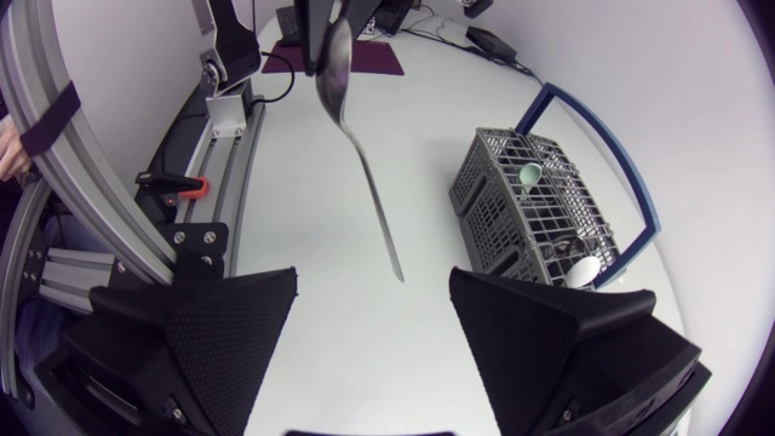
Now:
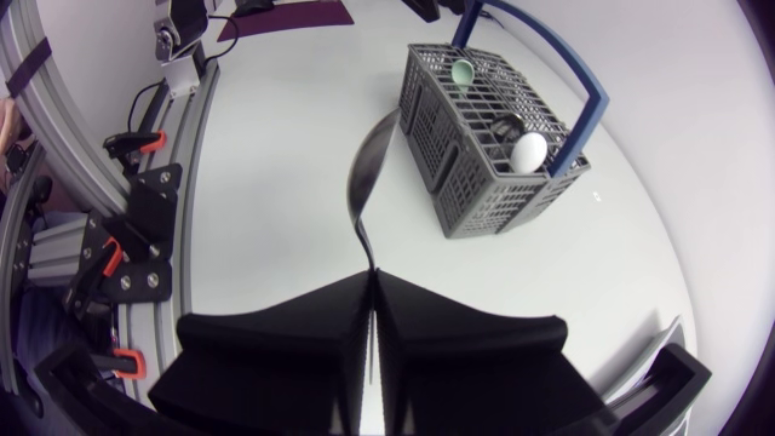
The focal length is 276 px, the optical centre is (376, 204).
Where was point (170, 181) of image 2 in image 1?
[215, 242]
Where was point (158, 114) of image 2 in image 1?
[198, 152]
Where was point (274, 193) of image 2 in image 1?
[326, 269]
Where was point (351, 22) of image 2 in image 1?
[401, 72]
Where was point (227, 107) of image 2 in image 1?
[274, 157]
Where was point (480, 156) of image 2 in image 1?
[541, 271]
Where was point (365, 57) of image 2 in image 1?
[417, 118]
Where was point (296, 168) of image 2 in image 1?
[349, 244]
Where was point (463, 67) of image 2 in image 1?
[532, 170]
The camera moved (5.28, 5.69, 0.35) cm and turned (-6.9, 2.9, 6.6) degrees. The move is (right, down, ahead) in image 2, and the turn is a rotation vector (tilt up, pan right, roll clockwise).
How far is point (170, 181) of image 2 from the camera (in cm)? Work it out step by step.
Match in image 1: (215, 242)
Lens distortion: too large to triangulate
Depth by eye ≈ 24.2 cm
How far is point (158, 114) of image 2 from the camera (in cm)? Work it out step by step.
Match in image 1: (198, 152)
Lens distortion: too large to triangulate
Depth by eye ≈ 30.8 cm
